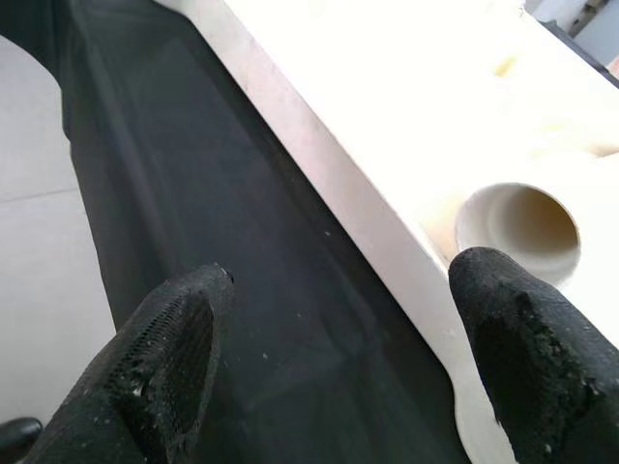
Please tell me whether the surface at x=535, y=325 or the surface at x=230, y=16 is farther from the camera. surface at x=230, y=16
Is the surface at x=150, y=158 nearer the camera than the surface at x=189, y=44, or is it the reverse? surface at x=150, y=158
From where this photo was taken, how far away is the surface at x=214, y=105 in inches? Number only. 9.4
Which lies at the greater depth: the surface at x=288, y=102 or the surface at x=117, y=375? surface at x=288, y=102
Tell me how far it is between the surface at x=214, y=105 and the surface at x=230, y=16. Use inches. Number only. 2.1
